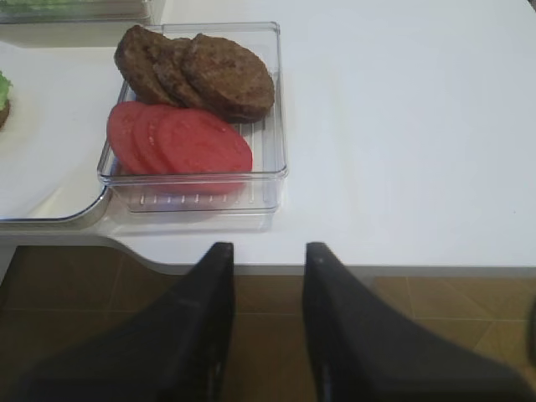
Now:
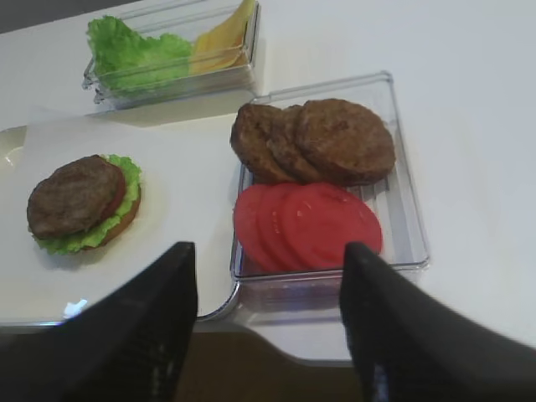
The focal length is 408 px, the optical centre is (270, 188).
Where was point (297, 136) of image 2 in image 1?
[184, 63]
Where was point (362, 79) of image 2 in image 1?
[252, 26]
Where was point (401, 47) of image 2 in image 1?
[294, 14]
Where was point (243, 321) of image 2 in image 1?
[107, 231]
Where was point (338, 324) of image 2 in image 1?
[204, 236]
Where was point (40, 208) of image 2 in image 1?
out of view
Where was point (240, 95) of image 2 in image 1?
hidden
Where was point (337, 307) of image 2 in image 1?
[203, 222]
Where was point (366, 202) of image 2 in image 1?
[243, 136]
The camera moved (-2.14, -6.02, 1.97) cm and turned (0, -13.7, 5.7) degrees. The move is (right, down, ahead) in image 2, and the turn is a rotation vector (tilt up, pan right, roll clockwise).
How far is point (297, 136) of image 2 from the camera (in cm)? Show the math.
In image 1: (184, 63)
Lens distortion: small
Corrected for the turn = (184, 63) rotated by (0, 13.7, -5.7) degrees = (271, 70)
Shift in y = 70 - 136 = -66 px
Pixels from centre = 70 - 188 = -118 px
Depth = (focal length * move down - pixels from centre * move ahead) / shift = (408 * (-6.02) - (-118) * 1.97) / (-66) = (-2456.16 - (-232.46)) / (-66) = -2223.7 / (-66) = 33.7 cm
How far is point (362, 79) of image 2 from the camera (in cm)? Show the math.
In image 1: (252, 26)
Lens distortion: small
Corrected for the turn = (252, 26) rotated by (0, 13.7, -5.7) degrees = (334, 22)
Shift in y = 22 - 79 = -57 px
Pixels from centre = 22 - 188 = -166 px
Depth = (focal length * move down - pixels from centre * move ahead) / shift = (408 * (-6.02) - (-166) * 1.97) / (-57) = (-2456.16 - (-327.02)) / (-57) = -2129.14 / (-57) = 37.4 cm
